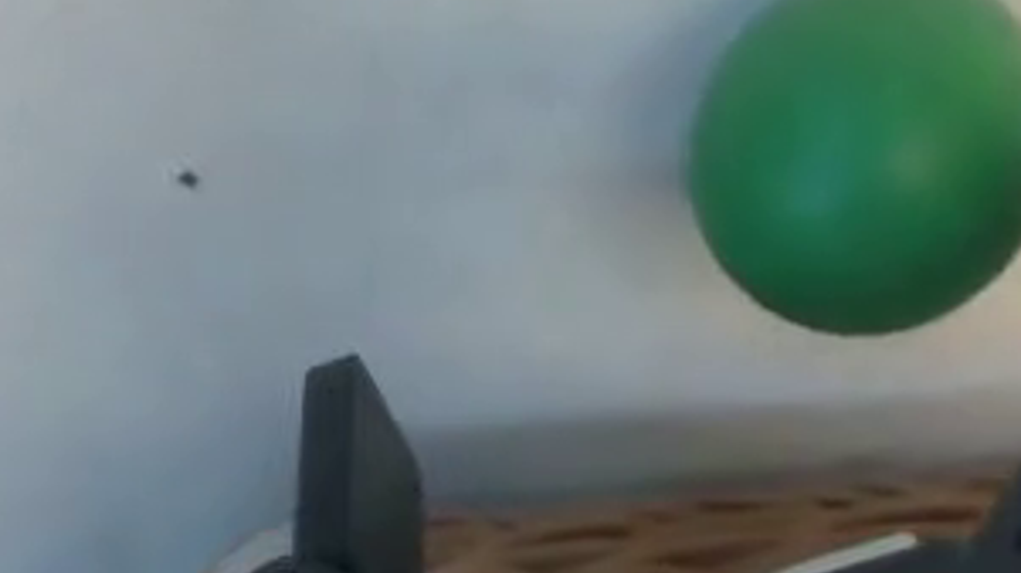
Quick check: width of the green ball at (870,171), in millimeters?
My estimate is 43 millimeters.

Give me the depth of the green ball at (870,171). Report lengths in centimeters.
Roughly 23.5 centimeters from the viewpoint.

